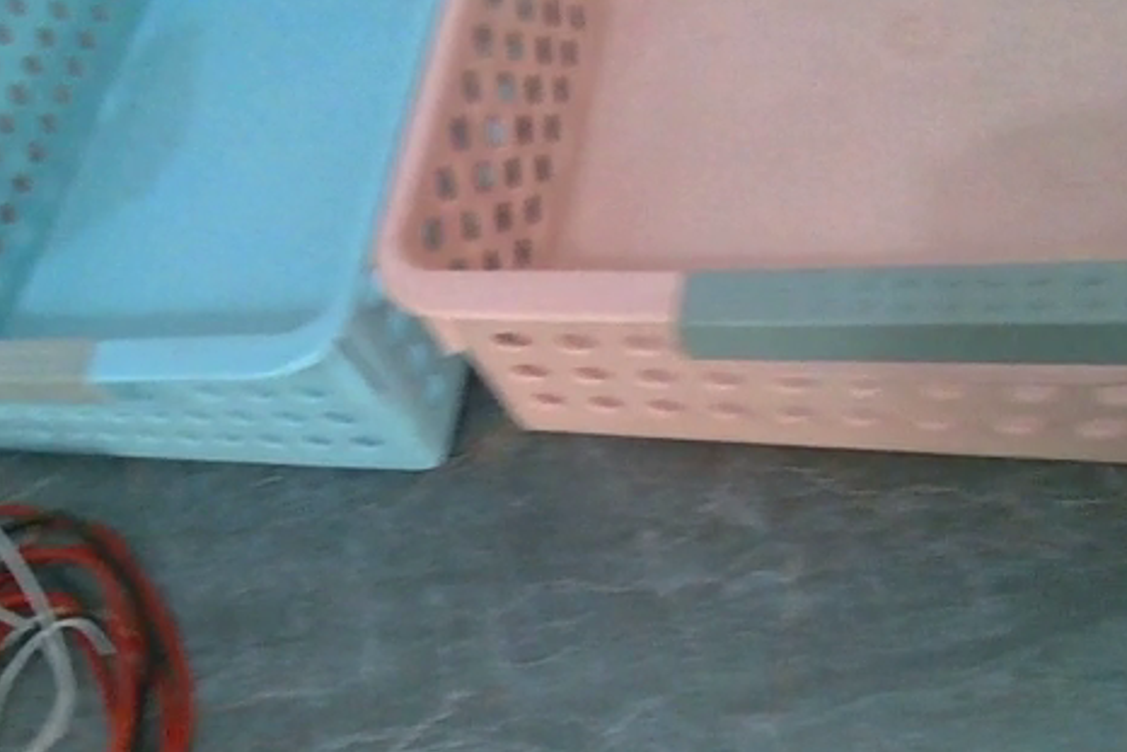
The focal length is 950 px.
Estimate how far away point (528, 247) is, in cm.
26.3
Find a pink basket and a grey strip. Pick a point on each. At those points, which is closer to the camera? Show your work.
Pink basket: at (688, 95), depth ~ 28.9 cm
Grey strip: at (1094, 313), depth ~ 14.0 cm
Comparison: 14.0 < 28.9
Answer: grey strip
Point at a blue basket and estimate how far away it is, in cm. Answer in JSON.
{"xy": [85, 223], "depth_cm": 37.0}
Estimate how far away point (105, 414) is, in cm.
26.9
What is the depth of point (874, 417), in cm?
20.7
